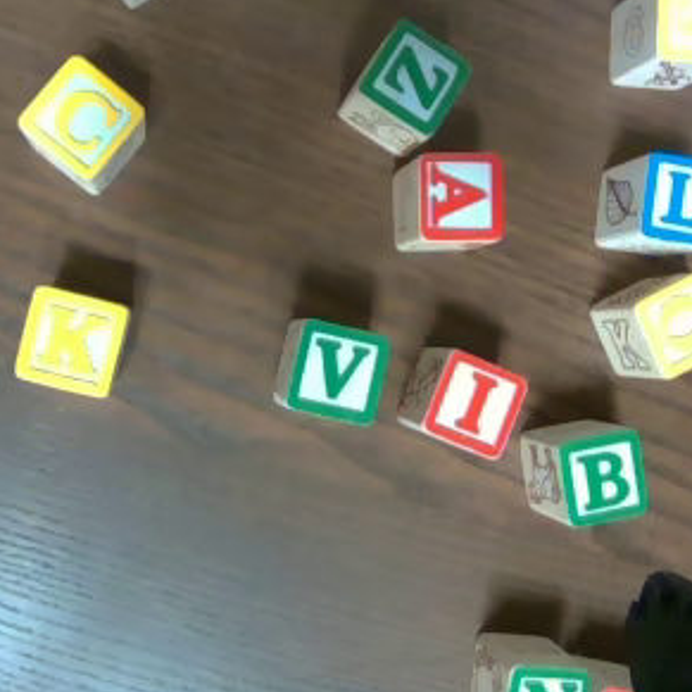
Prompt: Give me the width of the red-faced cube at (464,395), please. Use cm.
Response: 3.9cm.

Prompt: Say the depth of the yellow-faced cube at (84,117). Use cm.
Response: 24.3cm.

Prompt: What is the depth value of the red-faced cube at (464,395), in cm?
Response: 25.8cm.

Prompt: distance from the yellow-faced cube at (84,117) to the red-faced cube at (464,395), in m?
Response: 0.153m.

